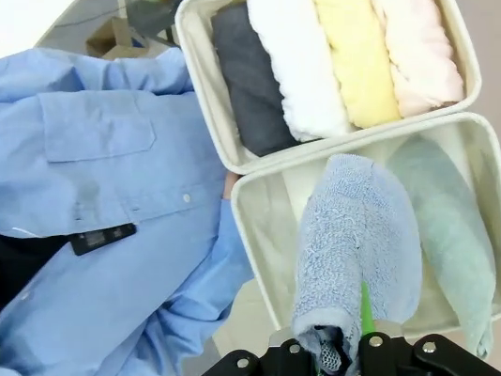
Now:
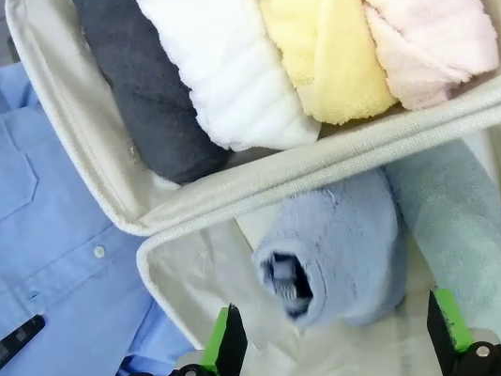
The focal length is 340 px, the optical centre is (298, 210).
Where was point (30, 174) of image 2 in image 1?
[151, 132]
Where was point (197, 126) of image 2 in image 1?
[283, 121]
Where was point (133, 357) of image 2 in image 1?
[180, 299]
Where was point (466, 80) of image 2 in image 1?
[439, 105]
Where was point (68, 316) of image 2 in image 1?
[155, 234]
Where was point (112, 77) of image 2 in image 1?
[232, 81]
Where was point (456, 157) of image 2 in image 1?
[441, 163]
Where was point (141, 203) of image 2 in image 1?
[240, 159]
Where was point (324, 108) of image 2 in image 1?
[361, 119]
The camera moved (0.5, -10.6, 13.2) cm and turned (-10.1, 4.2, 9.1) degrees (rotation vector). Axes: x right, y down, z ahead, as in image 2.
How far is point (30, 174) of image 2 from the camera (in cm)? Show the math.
In image 1: (151, 132)
Lens distortion: too large to triangulate
Depth ≈ 24.5 cm
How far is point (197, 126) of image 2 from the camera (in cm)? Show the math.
In image 1: (283, 121)
Lens distortion: too large to triangulate
Depth ≈ 23.4 cm
